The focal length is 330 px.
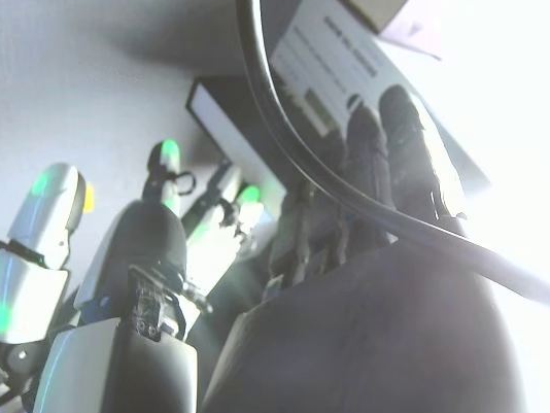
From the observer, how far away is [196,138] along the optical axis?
0.432 metres

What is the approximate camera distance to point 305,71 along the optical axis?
1.092ft

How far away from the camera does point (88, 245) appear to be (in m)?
0.585

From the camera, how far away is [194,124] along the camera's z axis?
1.378 feet

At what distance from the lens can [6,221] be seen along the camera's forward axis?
1.466 feet
